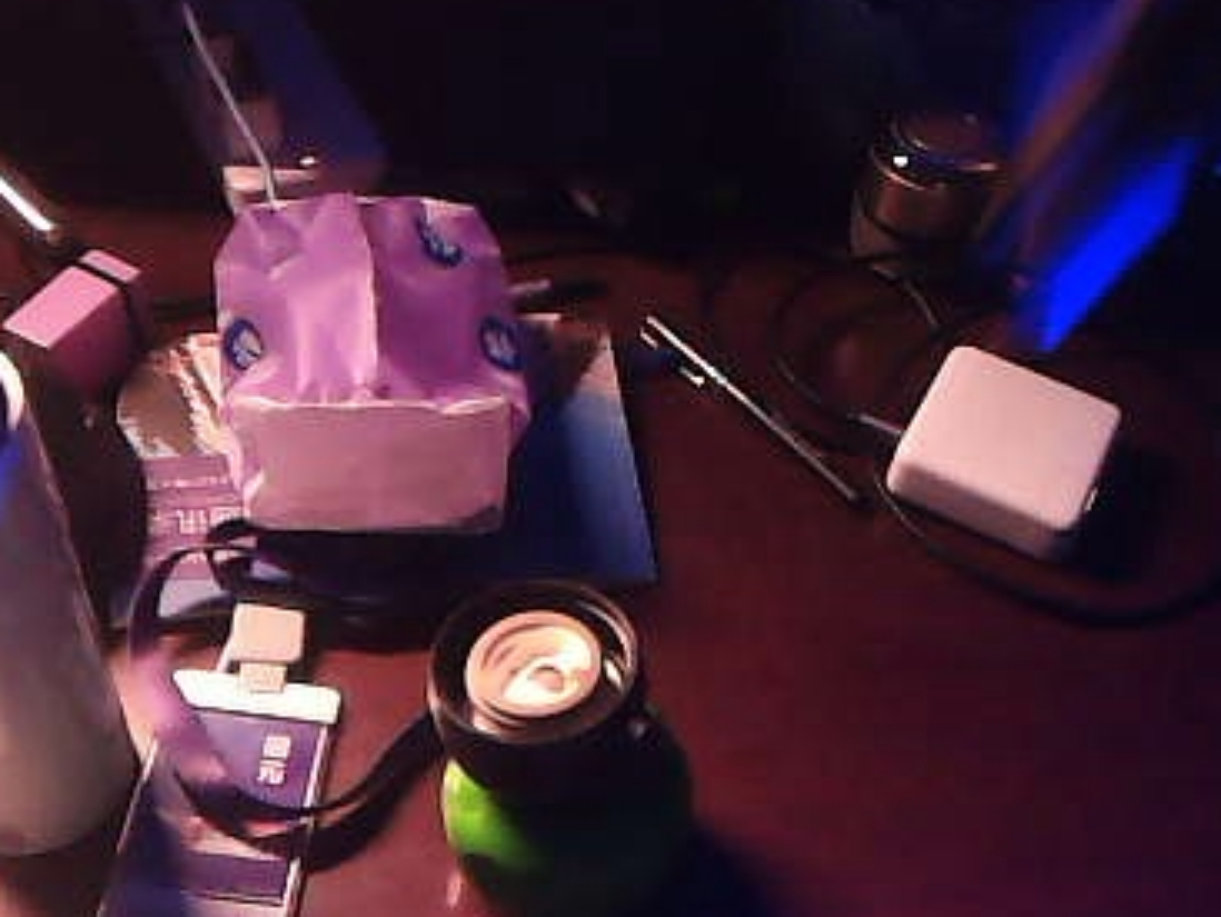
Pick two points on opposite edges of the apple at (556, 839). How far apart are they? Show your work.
Physical span ≈ 7.3 cm
Opposite edges: (459, 856), (689, 816)
Span in the image = √((689 - 459)² + (856 - 816)²) = 233 px
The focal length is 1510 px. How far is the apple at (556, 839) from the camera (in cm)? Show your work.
Distance = focal length · physical span / span in the image = 1510 · 7.3 / 233 = 47.3 cm
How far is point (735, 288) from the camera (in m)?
0.721
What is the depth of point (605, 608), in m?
0.452
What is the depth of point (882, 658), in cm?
59.0
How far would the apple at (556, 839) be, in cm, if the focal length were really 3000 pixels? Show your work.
Distance = focal length · physical span / span in the image = 3000 · 7.3 / 233 = 94.0 cm
